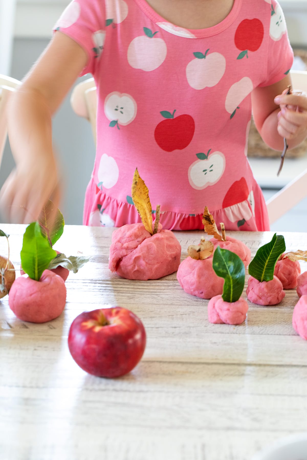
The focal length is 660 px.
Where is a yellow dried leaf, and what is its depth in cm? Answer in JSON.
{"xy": [142, 201], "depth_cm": 81.0}
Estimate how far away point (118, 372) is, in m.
0.630
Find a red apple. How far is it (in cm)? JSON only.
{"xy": [107, 341], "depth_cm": 62.4}
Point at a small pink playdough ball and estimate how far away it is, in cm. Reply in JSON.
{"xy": [38, 297], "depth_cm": 70.7}
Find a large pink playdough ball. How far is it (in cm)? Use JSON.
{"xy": [143, 253], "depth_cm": 81.8}
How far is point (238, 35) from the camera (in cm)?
108.2
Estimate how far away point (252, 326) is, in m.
0.726
